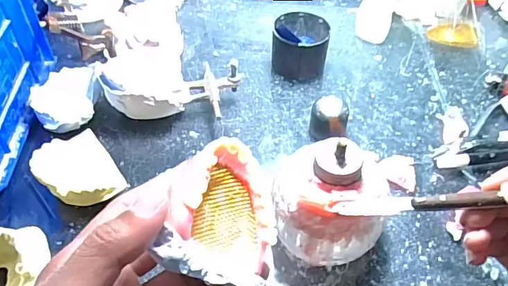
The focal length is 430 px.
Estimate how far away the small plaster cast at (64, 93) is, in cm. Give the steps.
Edges: (29, 97), (98, 97)
Physical size: about 5.4 cm
Size in the image = 98 - 29 = 69 px
Distance = focal length * physical size / size in the image = 430 * 5.4 / 69 = 33.7 cm
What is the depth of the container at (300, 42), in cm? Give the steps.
Edges: (300, 12), (300, 82)
Physical size: about 6.4 cm
Size in the image = 82 - 12 = 70 px
Distance = focal length * physical size / size in the image = 430 * 6.4 / 70 = 39.3 cm
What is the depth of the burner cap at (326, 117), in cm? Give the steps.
Edges: (329, 94), (329, 137)
Physical size: about 3.4 cm
Size in the image = 137 - 94 = 43 px
Distance = focal length * physical size / size in the image = 430 * 3.4 / 43 = 34.0 cm
